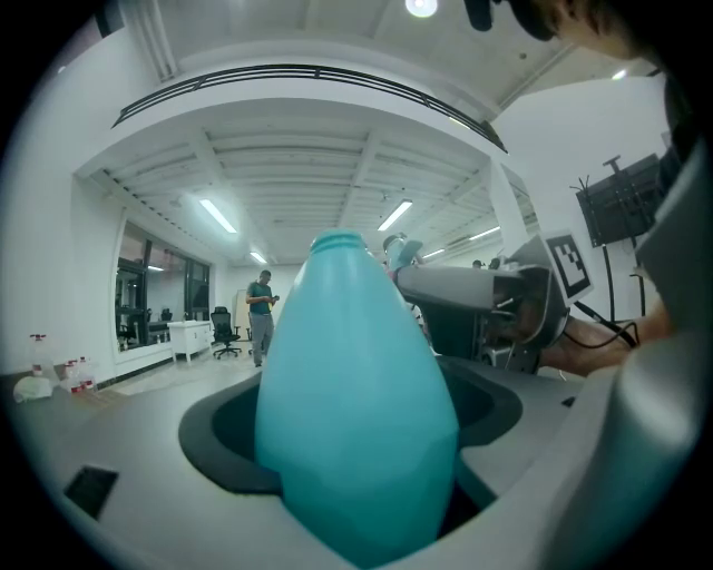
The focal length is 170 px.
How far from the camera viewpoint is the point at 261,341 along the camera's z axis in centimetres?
244.9

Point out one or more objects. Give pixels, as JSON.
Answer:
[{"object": "bottle", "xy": [353, 412]}]
